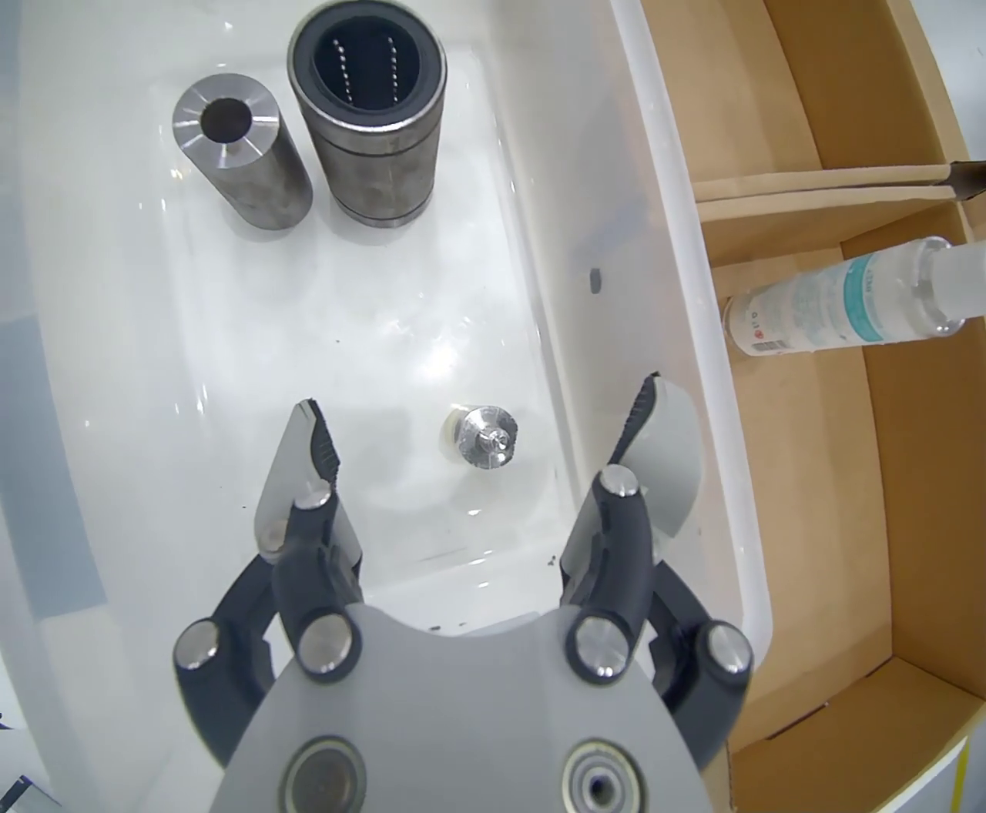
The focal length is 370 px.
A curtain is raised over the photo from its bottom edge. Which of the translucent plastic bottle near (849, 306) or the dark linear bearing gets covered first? The translucent plastic bottle
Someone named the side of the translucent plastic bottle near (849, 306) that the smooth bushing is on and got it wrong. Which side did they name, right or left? Right
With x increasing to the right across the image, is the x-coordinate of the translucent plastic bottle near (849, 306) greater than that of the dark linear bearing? Yes
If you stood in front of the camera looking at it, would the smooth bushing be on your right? Yes
